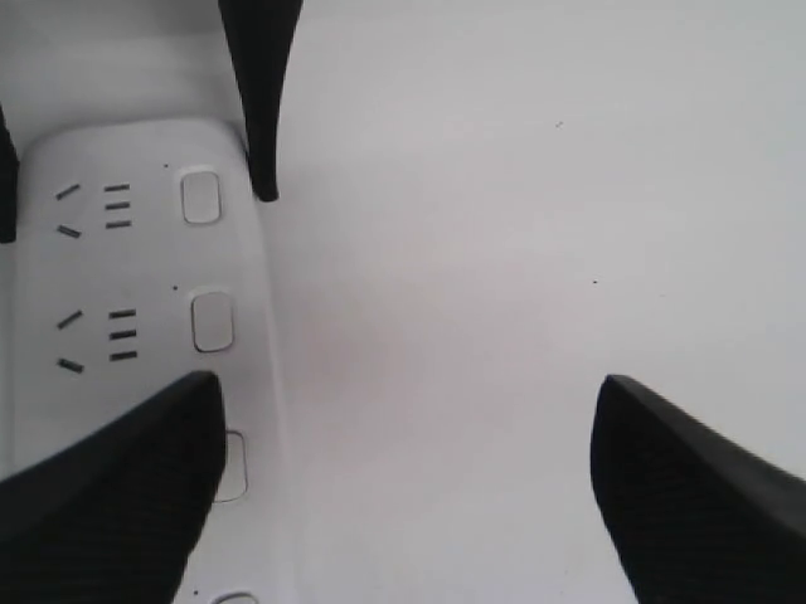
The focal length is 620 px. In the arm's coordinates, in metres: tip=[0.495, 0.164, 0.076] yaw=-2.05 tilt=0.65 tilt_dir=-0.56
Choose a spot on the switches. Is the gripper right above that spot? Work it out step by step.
Switches: at (212, 320)
Going straight down, the gripper lands at: (381, 452)
Offset right in the picture ≈ -0.054 m
Offset up in the picture ≈ 0.037 m
Picture right, in the arm's axes = (cos(yaw), sin(yaw)) = (cos(-2.05), sin(-2.05)) = (-0.461, -0.887)
Picture up, in the arm's axes = (-sin(yaw), cos(yaw)) = (0.887, -0.461)
Move = offset right × picture right + offset up × picture up = -0.054 × (-0.461, -0.887) + 0.037 × (0.887, -0.461) = (0.058, 0.031) m
Target = tip + move = (0.495, 0.164) + (0.058, 0.031) = (0.553, 0.195) m
Length of the move = √(0.058² + 0.031²) = 0.066 m
Lined up (within 0.02 m)? 0.066 ≥ 0.02, so no
